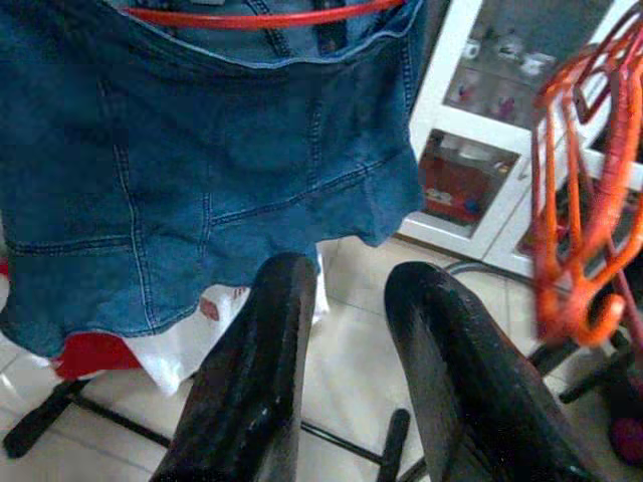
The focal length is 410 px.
Between the blue denim garment at (x=202, y=181) and point (x=193, y=261), what's the distance?
Answer: Somewhere around 86 millimeters.
Need depth of the blue denim garment at (x=202, y=181) from the camera.
Answer: It's roughly 364 millimeters from the lens.
Point (x=81, y=150) is how far from the camera?
Answer: 293 millimeters or so.
Depth-wise, which is further back, point (x=410, y=356) or point (x=110, y=243)?
Answer: Point (x=110, y=243) is the farther one.
Would you say point (x=153, y=68) lies more than 200 millimeters from where the camera is? Yes or no?
Answer: yes
Distance of point (x=58, y=144) from the lens?
Answer: 283 millimeters, roughly.
For my depth test, please say which of point (x=31, y=232) and point (x=193, y=261) is the farther object.
Answer: Point (x=193, y=261) is further.
